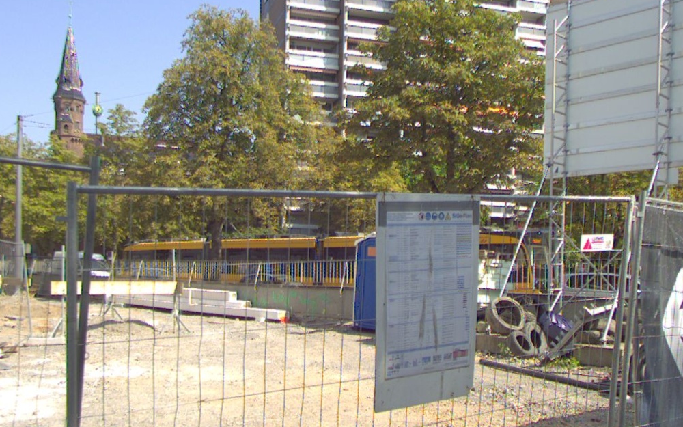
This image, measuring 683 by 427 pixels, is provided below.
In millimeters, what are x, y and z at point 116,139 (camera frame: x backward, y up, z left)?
(-38051, 3949, 12649)

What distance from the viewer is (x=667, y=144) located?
43.0 ft

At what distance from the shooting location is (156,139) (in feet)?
96.8

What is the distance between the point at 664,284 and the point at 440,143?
1515 centimetres

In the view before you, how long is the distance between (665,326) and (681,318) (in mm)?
253

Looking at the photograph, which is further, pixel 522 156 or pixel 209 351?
pixel 522 156

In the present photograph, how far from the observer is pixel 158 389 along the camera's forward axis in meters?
8.30

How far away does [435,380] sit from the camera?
30.7 feet

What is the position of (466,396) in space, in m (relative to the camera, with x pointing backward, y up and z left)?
(-8.30, -2.18, -1.54)

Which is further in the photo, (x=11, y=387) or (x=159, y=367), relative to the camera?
(x=159, y=367)

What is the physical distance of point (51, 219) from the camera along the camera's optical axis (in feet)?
122

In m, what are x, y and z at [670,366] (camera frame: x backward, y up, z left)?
(-5.03, -1.09, -2.41)

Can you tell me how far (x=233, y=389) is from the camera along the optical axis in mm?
8401

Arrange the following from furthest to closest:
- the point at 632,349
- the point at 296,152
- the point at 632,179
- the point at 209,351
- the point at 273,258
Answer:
the point at 632,179
the point at 296,152
the point at 209,351
the point at 632,349
the point at 273,258

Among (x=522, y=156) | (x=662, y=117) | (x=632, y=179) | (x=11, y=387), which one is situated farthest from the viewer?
(x=632, y=179)

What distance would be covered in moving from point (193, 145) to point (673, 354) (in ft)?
98.3

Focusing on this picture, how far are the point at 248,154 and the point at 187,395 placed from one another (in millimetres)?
23987

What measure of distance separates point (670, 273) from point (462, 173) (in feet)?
56.9

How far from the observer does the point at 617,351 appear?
4.43 meters

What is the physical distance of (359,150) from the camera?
71.3 ft

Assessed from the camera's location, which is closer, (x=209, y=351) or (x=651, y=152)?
(x=209, y=351)

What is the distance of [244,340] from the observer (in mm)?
13623

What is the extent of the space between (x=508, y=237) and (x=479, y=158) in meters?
7.32
